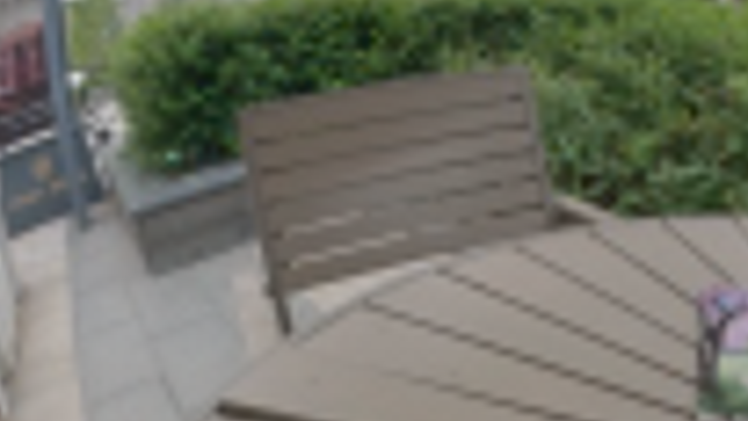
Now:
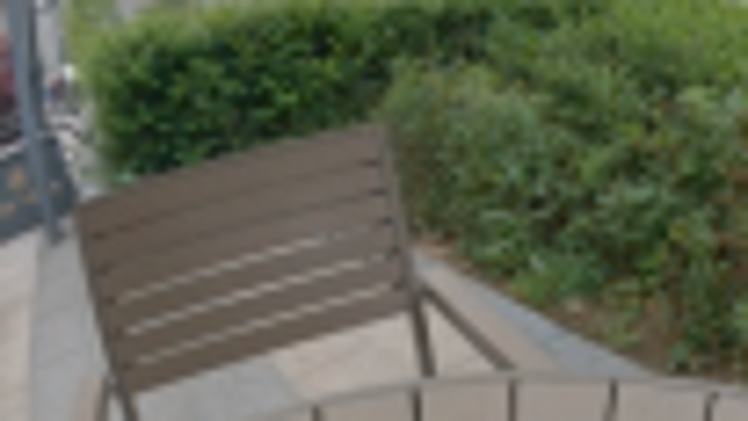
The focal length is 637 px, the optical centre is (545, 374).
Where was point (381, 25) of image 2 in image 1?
[419, 19]
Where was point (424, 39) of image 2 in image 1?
[461, 35]
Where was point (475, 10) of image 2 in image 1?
[507, 9]
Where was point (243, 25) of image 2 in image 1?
[290, 13]
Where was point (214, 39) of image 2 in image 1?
[263, 25]
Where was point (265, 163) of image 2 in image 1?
[422, 92]
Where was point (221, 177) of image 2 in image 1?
[382, 101]
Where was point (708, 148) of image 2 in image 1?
out of view
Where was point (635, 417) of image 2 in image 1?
out of view
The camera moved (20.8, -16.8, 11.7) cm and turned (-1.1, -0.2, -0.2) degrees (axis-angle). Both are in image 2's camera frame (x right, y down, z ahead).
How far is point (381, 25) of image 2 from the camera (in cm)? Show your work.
Same point in image 1: (419, 19)
Lens distortion: too large to triangulate
Estimated depth ~ 306.2 cm
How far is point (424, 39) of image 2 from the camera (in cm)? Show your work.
Same point in image 1: (461, 35)
Lens distortion: too large to triangulate
Estimated depth ~ 322.0 cm
